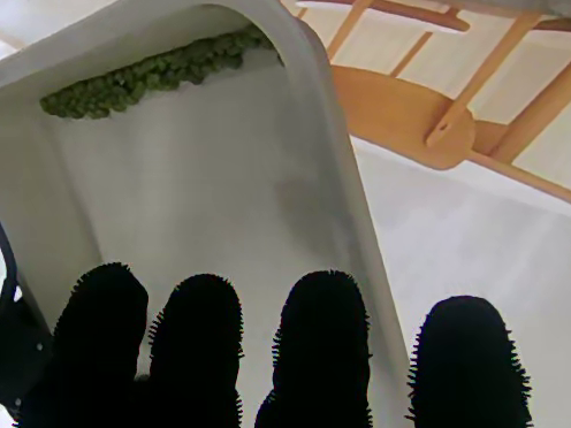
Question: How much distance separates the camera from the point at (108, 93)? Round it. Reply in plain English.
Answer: The camera sees the point at (108, 93) at a depth of 26 cm.

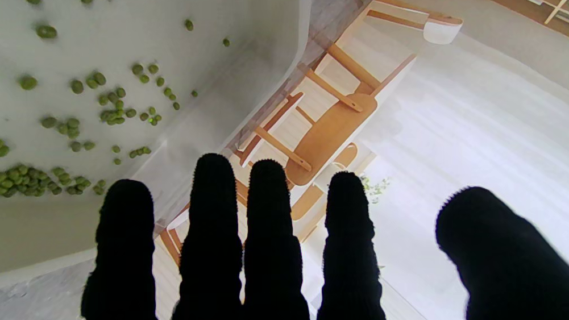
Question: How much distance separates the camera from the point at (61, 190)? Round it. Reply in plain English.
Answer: The camera sees the point at (61, 190) at a depth of 20 cm.

